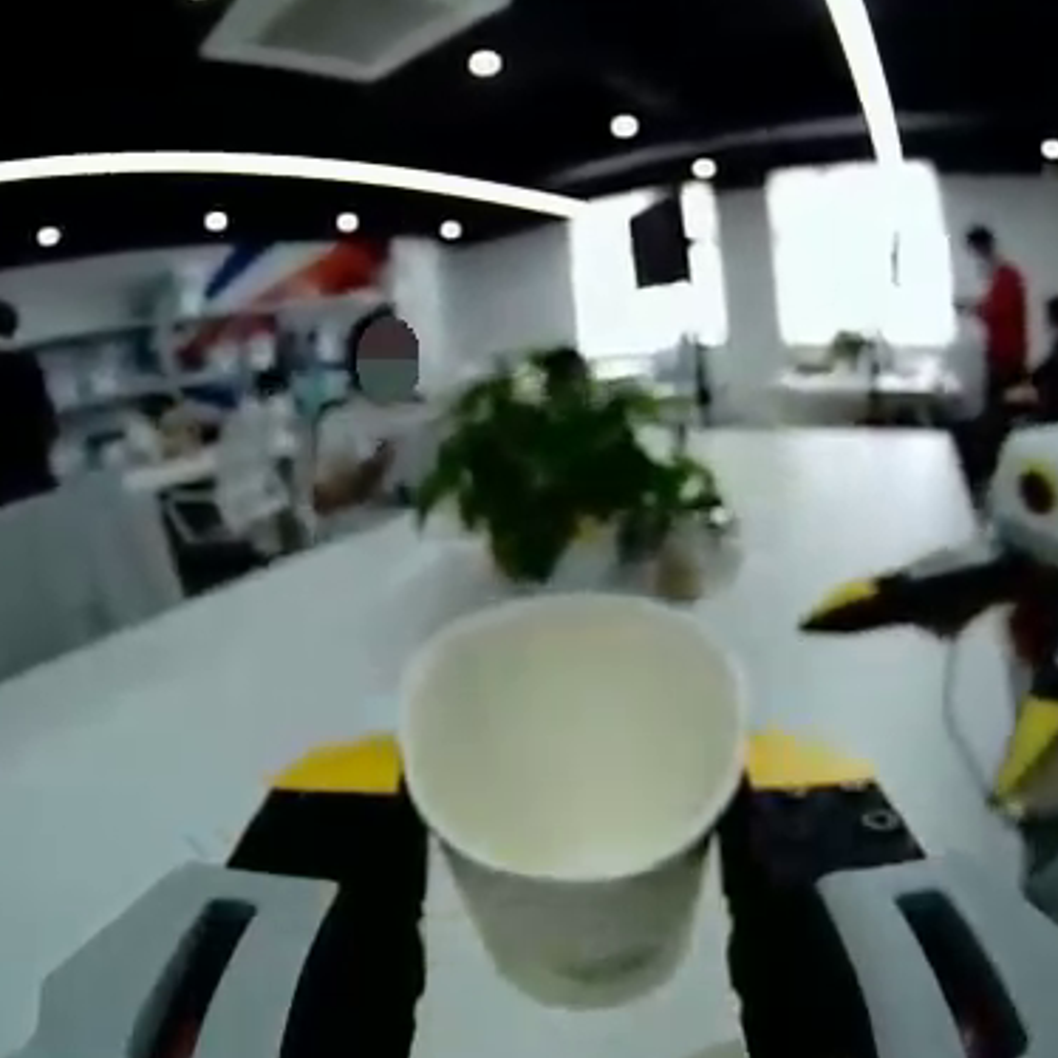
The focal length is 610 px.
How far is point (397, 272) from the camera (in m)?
6.423
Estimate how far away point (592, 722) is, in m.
0.119
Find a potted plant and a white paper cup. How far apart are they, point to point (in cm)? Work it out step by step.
Potted plant: pixel (547, 465), depth ≈ 70.3 cm
White paper cup: pixel (572, 725), depth ≈ 11.9 cm
Gap across the image ≈ 6.9 cm
Depth gap = 70.3 - 11.9 = 58.4 cm
Distance = √(gap across the image² + depth gap²) = √(6.9² + 58.4²) = 58.8 cm
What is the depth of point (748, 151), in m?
5.059
